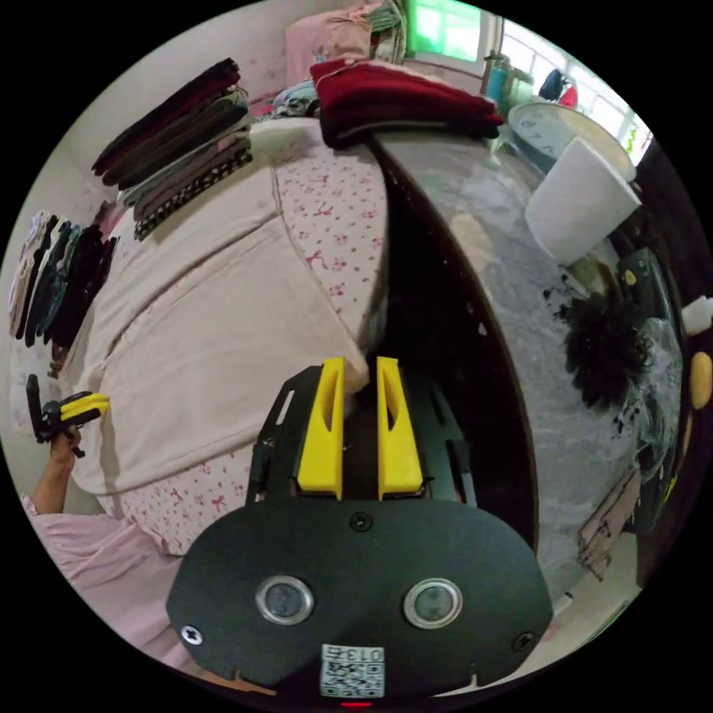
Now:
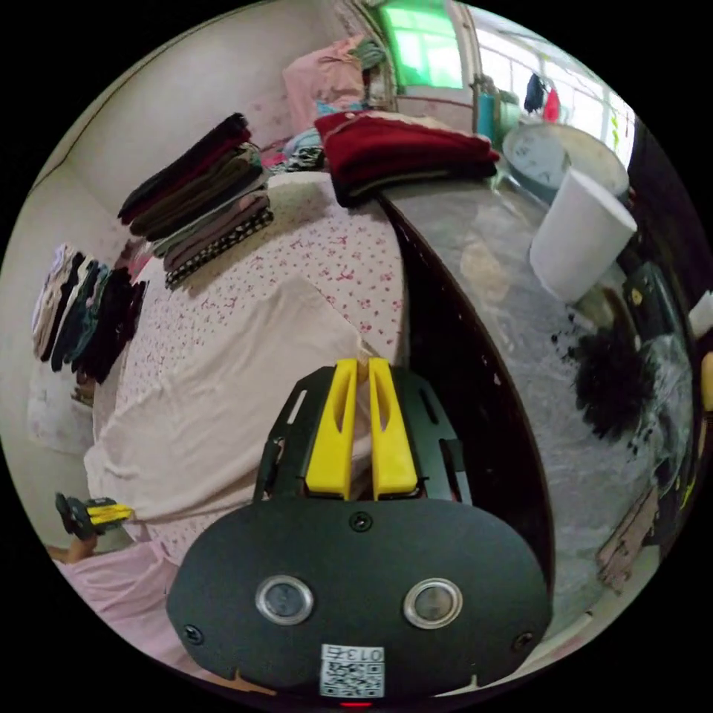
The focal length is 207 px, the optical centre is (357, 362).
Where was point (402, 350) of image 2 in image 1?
[379, 290]
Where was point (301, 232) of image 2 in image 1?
[280, 172]
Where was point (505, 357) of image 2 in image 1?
[494, 304]
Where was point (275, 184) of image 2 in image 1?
[259, 130]
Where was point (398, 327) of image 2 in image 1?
[376, 265]
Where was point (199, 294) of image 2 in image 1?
[167, 239]
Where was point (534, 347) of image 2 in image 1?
[525, 299]
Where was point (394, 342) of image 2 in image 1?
[371, 280]
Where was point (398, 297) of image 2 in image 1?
[379, 235]
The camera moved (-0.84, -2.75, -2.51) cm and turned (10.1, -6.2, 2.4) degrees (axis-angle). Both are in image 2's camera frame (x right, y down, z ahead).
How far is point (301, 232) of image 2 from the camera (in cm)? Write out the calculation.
Match in image 1: (280, 172)
Lens distortion: too large to triangulate
Estimated depth ≈ 37.8 cm
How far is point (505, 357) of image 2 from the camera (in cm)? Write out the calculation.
Match in image 1: (494, 304)
Lens distortion: too large to triangulate
Estimated depth ≈ 19.3 cm
